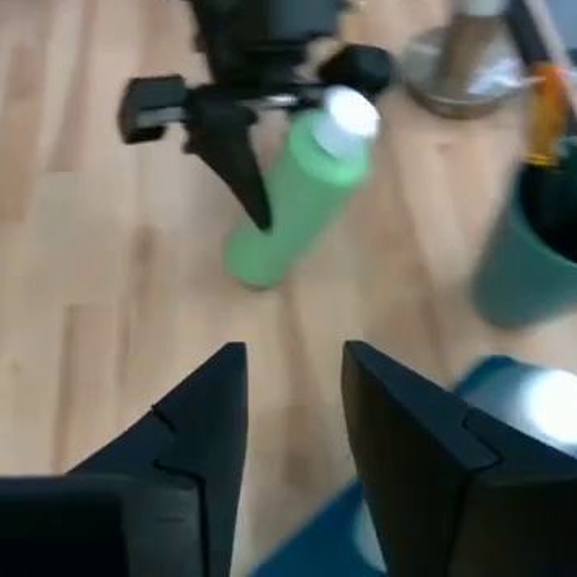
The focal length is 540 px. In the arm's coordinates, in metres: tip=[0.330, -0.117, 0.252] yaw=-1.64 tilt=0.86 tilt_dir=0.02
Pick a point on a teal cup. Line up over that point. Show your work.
Teal cup: at (571, 234)
Going straight down, the gripper lands at: (312, 506)
Gap right in the image ≈ 0.166 m
Gap up in the image ≈ 0.147 m
Image right, in the arm's axes = (cos(yaw), sin(yaw)) = (cos(-1.64), sin(-1.64)) = (-0.069, -0.998)
Image up, in the arm's axes = (-sin(yaw), cos(yaw)) = (0.998, -0.069)
Move = gap right · image right + gap up · image up = 0.166 · (-0.069, -0.998) + 0.147 · (0.998, -0.069) = (0.135, -0.176) m
Target = tip + move = (0.330, -0.117) + (0.135, -0.176) = (0.465, -0.293) m
Length of the move = √(0.135² + (-0.176)²) = 0.222 m
Already lined up (within 0.02 m)? 0.222 ≥ 0.02, so no
